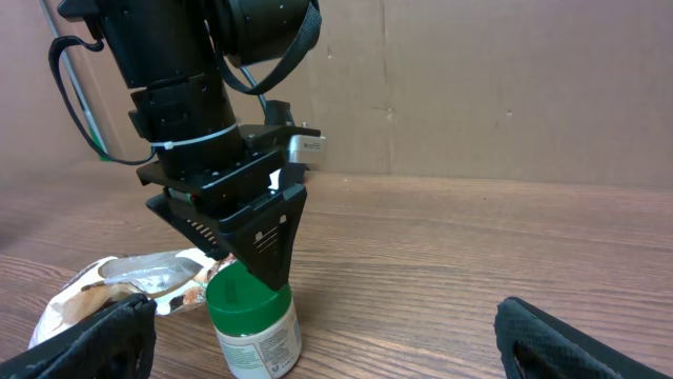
(1) Is the gripper to the left of the green-lidded jar in the image?
A) Yes
B) No
Solution: B)
